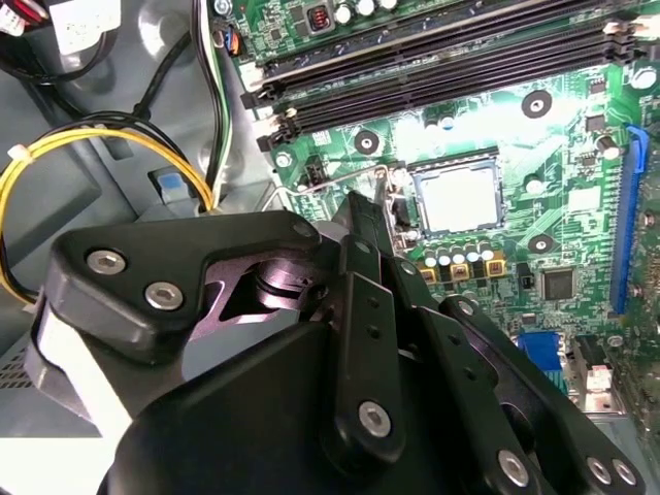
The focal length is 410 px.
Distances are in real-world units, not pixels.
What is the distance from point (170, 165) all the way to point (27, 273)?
0.090 metres

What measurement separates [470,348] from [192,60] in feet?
0.597

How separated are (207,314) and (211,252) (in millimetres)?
15

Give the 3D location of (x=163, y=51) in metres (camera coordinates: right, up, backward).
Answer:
(-0.080, 0.094, -0.196)

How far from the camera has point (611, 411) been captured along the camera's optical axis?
0.730ft

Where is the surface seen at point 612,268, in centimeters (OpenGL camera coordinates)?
(14.9, -1.2, -21.3)

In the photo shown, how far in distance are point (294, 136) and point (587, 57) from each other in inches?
4.78

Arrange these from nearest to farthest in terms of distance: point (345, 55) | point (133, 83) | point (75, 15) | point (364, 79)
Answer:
point (75, 15) < point (345, 55) < point (364, 79) < point (133, 83)

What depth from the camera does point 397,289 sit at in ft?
0.382

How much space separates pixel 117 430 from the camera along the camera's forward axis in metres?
0.064

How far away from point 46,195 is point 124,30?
3.55 inches

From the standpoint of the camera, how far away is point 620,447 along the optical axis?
20.9 centimetres

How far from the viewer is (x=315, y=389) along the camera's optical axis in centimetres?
7.3

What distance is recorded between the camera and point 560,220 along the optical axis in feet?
0.663

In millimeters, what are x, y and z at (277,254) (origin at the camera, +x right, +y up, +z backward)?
(-13, -2, -104)

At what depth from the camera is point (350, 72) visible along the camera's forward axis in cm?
17.2

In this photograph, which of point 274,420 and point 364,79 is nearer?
point 274,420

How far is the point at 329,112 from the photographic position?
185 mm

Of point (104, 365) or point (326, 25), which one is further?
point (326, 25)

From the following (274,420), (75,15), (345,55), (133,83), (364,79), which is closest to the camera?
(274,420)

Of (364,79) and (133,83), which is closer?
(364,79)

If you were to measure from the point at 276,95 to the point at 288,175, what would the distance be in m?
0.048

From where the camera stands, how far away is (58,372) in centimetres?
7.9
